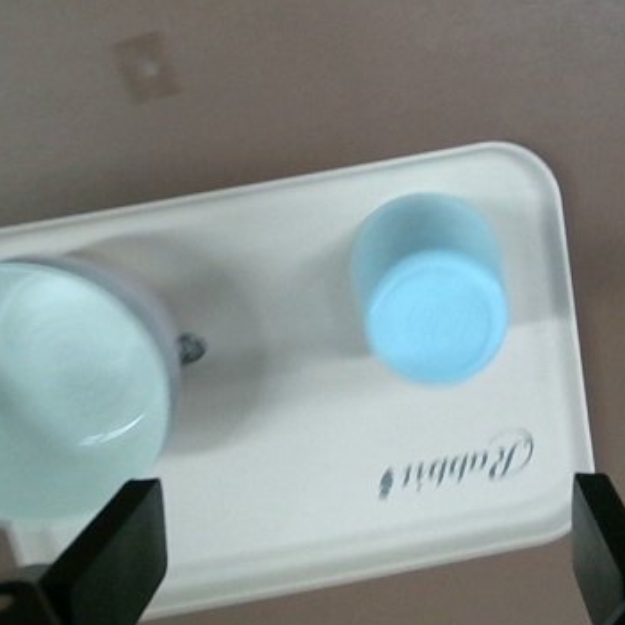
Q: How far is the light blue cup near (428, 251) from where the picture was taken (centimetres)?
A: 26.8 centimetres
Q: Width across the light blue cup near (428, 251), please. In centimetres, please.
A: 5.7 centimetres
